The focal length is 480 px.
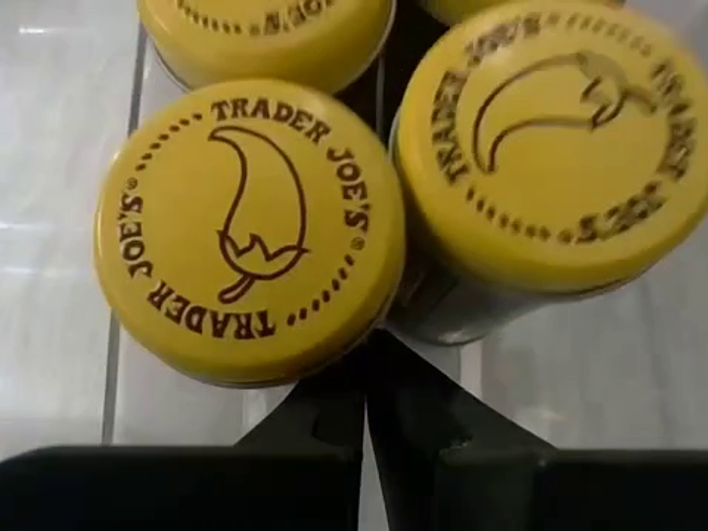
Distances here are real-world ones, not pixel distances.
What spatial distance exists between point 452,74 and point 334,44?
20 mm

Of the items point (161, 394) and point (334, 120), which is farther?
point (161, 394)

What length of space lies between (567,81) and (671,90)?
1.5 centimetres

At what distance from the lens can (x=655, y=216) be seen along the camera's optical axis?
0.228 ft

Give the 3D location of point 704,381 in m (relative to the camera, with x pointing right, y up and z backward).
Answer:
(0.124, -0.041, -0.176)

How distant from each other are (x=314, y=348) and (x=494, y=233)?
0.030 meters

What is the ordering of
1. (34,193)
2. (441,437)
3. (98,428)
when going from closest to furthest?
(441,437) → (98,428) → (34,193)

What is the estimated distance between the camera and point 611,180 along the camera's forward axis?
0.071 metres

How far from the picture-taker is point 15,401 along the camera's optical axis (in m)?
0.172

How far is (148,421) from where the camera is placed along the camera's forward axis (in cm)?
17.1

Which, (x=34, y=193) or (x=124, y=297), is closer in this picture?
(x=124, y=297)

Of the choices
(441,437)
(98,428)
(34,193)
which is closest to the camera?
(441,437)

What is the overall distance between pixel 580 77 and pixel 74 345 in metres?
0.187

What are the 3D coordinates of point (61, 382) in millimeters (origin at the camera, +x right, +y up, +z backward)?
(-112, -45, -174)

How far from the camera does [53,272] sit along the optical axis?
186 mm

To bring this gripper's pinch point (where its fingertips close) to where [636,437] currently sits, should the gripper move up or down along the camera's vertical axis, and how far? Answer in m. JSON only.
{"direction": "down", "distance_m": 0.040}

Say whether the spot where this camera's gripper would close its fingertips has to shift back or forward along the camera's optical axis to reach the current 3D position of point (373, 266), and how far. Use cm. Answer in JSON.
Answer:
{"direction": "back", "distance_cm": 4.0}

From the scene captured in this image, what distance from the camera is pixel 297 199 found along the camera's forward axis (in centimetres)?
7.1

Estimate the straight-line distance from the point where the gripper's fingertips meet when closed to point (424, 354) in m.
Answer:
0.072

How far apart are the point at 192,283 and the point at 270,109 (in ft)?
0.098

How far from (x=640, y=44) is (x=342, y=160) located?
4.9cm

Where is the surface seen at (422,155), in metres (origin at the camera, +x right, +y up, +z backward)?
(0.010, 0.016, -0.072)

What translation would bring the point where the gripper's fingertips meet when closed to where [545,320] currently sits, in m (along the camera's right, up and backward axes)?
(0.067, 0.000, -0.071)

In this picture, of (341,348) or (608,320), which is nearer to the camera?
(341,348)

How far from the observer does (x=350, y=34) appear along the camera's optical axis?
3.14 inches

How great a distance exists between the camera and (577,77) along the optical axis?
74 millimetres

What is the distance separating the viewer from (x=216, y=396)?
0.567 ft
